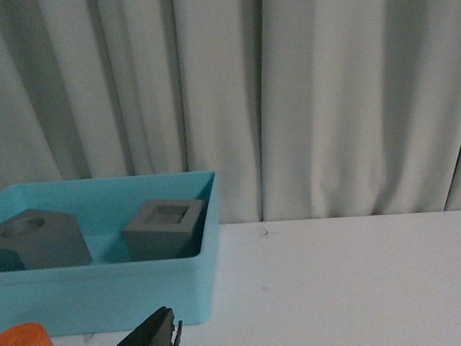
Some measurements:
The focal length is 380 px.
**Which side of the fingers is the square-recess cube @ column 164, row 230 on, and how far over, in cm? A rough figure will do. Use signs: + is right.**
-16

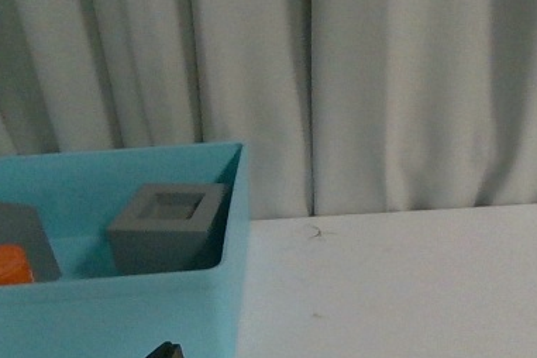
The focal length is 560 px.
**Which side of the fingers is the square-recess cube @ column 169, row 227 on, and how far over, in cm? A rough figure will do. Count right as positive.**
-16

